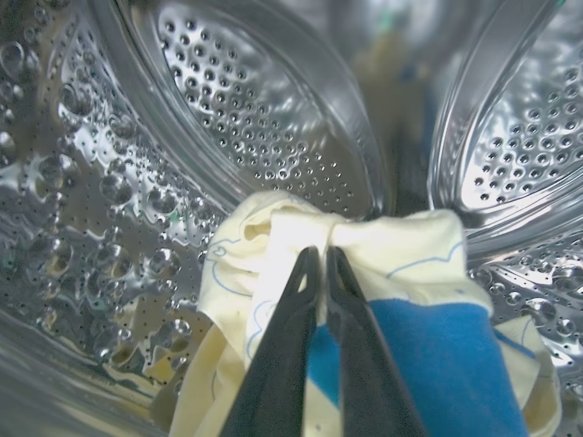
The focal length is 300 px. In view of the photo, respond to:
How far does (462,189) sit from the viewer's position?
28.3 centimetres

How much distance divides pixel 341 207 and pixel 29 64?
0.936ft

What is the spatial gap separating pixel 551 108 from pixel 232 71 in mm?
282

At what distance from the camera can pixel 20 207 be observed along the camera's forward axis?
19.7cm

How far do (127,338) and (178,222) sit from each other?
0.108 metres

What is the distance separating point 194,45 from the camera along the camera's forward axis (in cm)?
27.2

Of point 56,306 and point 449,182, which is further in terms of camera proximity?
point 449,182

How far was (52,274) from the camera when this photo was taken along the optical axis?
0.206 m

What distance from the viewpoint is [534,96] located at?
0.725ft

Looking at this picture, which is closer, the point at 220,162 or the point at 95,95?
the point at 95,95

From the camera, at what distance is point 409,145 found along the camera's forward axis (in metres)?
0.273

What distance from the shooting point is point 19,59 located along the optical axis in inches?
7.58

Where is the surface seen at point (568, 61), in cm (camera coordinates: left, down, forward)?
(-21.2, -12.1, 20.0)

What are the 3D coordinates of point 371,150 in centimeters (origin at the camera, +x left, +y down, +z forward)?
(-7.9, -6.7, 29.0)

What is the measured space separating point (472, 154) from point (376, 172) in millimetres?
90

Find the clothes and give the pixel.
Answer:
(407, 243)

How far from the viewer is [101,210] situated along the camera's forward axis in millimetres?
239
